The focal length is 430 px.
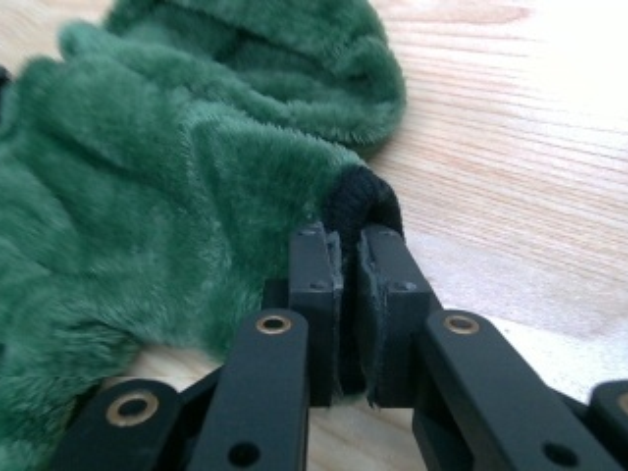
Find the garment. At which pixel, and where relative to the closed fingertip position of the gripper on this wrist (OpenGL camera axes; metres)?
(138, 197), offset (-0.054, 0.017, -0.001)

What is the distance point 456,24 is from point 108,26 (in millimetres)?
143

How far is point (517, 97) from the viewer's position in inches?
5.38

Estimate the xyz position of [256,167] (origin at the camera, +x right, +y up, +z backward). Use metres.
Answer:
(-0.013, 0.015, -0.097)

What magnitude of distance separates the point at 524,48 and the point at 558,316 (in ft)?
0.307

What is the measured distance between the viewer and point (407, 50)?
0.510ft

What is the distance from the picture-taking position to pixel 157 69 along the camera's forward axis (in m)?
0.120

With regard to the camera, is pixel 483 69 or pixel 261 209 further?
pixel 483 69

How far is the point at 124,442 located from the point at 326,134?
90mm

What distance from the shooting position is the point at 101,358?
0.100 metres

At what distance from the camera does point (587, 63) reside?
0.137 meters

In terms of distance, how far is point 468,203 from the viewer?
0.406 feet

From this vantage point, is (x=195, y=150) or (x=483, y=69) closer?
(x=195, y=150)

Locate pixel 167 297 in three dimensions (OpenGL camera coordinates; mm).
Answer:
(-35, -15, -103)

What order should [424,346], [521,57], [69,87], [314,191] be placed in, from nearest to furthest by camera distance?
[424,346] < [314,191] < [69,87] < [521,57]

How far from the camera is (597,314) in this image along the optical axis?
0.104m

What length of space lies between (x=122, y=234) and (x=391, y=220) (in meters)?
0.070

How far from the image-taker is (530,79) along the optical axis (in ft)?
0.455
